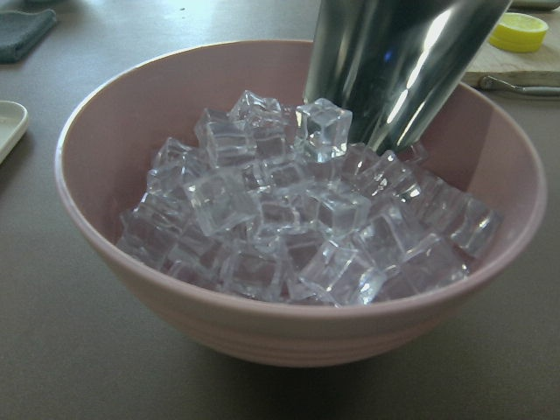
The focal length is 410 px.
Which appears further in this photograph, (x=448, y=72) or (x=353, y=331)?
(x=448, y=72)

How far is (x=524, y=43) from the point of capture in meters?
0.42

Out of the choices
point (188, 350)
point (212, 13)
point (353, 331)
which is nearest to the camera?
point (353, 331)

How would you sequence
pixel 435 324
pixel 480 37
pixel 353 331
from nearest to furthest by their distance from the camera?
pixel 353 331 → pixel 435 324 → pixel 480 37

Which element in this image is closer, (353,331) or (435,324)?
(353,331)

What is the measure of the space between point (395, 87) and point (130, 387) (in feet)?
0.64

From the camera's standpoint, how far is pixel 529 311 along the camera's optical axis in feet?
0.75

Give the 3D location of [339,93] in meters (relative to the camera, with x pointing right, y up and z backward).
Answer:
(0.031, 0.063, -0.215)

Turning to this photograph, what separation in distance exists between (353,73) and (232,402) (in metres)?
0.17

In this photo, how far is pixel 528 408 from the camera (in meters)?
0.19

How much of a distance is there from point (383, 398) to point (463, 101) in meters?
0.16

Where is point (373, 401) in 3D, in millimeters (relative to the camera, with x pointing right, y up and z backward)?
(44, -89, -193)

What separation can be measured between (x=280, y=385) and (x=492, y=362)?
4.27 inches

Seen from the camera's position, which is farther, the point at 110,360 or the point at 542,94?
the point at 542,94

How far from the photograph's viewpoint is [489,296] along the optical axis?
235 mm

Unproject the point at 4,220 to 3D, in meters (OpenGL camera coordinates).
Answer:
(-0.185, -0.005, -0.272)

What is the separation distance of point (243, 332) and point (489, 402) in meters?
0.14

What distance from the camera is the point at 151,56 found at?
1.478 ft

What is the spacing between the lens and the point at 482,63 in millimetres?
409

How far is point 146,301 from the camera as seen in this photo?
139mm

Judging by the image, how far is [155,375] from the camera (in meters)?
0.20

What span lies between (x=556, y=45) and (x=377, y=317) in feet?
1.57

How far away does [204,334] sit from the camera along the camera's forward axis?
0.439ft
